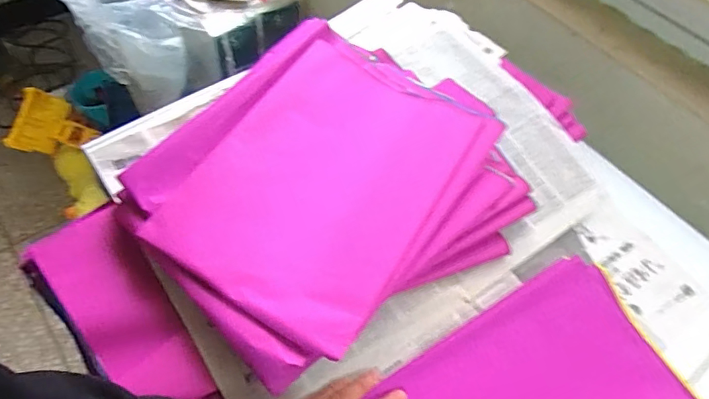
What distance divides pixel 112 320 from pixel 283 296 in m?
0.17

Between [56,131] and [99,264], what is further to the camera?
[56,131]

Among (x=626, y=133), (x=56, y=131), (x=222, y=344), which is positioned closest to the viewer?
(x=222, y=344)

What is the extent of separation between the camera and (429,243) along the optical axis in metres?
0.54

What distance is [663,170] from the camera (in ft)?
2.37

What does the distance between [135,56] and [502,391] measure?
98.6cm

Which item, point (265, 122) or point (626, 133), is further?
point (626, 133)

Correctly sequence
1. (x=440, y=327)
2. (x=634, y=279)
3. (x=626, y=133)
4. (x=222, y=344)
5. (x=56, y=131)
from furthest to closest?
(x=56, y=131), (x=626, y=133), (x=634, y=279), (x=440, y=327), (x=222, y=344)

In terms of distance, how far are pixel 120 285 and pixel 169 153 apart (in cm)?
14.2

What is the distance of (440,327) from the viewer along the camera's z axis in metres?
0.56

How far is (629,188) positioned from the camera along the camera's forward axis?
0.70 metres

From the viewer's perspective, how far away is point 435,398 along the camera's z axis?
51.6 centimetres

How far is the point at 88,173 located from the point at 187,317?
1.00 meters

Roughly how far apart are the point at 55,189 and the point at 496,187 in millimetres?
1384

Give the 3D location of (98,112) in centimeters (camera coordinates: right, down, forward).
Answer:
(-72.0, -24.5, 136.6)

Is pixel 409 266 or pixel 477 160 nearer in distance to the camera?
pixel 409 266

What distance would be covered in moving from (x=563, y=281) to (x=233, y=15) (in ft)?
3.13

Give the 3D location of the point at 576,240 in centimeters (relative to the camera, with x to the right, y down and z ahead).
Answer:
(27.8, 5.1, 64.5)

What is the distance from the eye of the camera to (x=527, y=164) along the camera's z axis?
66.8cm

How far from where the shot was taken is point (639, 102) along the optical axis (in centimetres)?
69.9

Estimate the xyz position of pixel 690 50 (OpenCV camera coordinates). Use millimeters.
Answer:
(462, -205, 712)

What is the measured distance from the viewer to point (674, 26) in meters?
0.72

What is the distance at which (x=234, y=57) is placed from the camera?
1124 millimetres
